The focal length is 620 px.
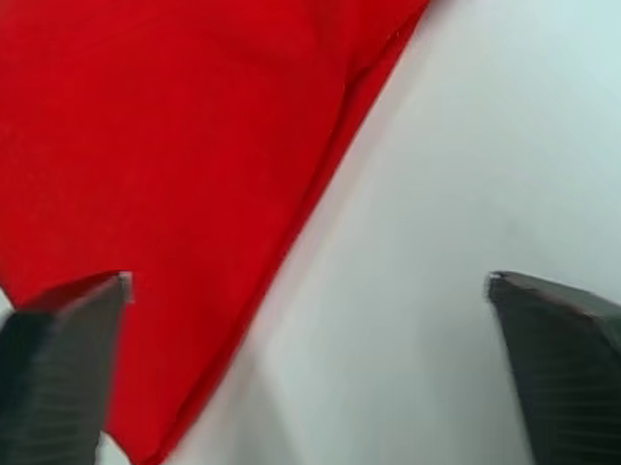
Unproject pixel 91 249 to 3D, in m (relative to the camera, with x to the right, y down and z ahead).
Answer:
(-0.060, 0.005, 0.167)

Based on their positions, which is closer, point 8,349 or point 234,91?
point 8,349

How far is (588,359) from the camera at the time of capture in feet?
0.24

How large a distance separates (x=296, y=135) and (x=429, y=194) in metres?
0.03

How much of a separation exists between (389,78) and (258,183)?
3.7 centimetres

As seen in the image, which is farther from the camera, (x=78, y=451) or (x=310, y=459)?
(x=310, y=459)

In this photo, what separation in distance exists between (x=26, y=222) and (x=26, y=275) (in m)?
0.02

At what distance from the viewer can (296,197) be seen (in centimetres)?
13.5

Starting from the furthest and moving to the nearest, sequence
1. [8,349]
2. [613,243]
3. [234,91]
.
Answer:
[234,91] > [613,243] > [8,349]

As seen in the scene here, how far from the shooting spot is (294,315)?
13.6cm

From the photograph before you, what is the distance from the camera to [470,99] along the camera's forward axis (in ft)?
0.41

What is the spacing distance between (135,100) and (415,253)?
95mm

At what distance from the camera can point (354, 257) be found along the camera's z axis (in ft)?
0.43

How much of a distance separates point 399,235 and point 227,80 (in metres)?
0.06

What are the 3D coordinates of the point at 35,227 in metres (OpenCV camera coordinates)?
(-0.084, -0.002, 0.186)

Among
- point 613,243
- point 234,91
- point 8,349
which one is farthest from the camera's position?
point 234,91

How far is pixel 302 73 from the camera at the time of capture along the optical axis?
0.14 meters

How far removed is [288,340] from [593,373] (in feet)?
0.24

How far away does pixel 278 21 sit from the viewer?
14.7cm

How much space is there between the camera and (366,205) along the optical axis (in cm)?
13.3

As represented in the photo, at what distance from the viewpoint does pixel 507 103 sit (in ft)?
0.40

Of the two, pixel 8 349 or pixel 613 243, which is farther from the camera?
pixel 613 243

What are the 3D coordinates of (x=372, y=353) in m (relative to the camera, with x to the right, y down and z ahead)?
(0.012, 0.023, 0.122)
